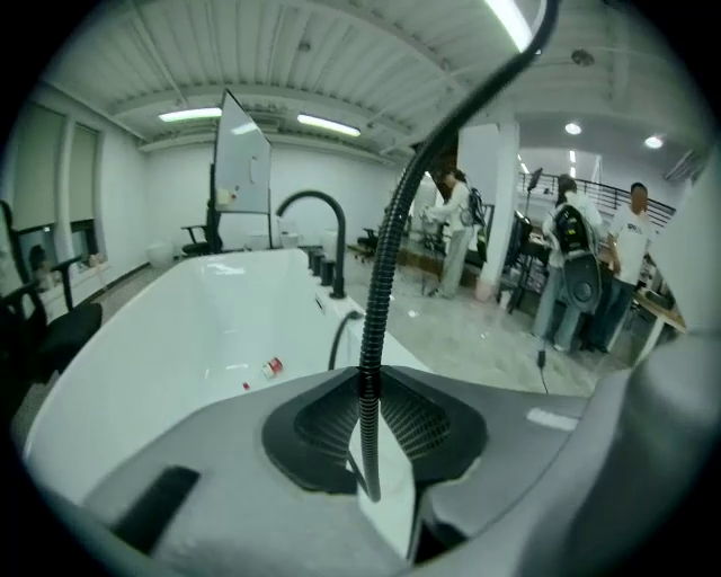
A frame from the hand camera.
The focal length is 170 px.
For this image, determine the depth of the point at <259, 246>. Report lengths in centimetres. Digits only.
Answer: 312.5
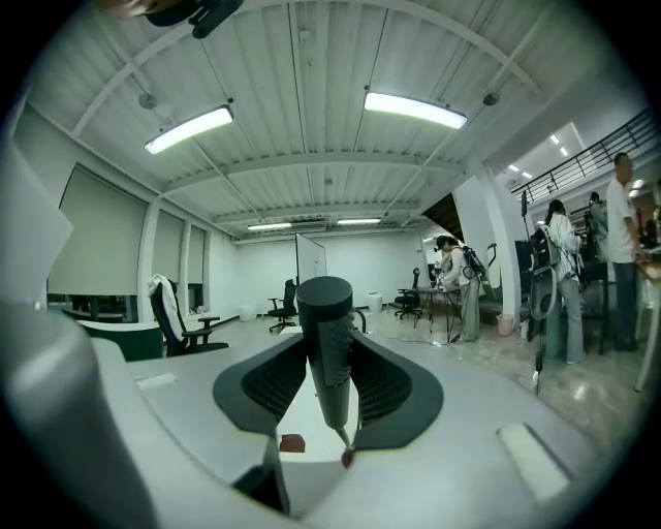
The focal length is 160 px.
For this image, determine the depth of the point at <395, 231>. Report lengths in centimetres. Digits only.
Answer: 521.9
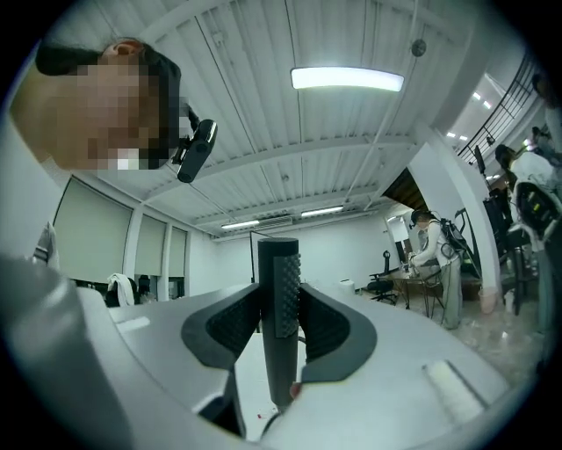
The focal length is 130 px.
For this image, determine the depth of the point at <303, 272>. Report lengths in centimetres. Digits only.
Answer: 417.7
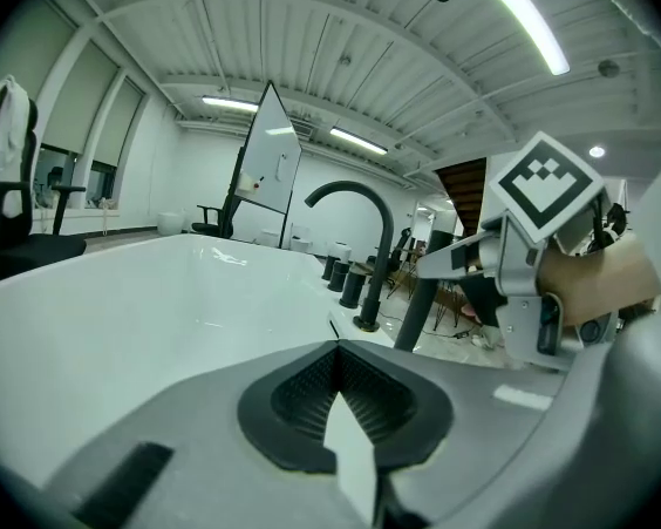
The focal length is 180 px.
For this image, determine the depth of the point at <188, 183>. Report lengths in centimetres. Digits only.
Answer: 316.3
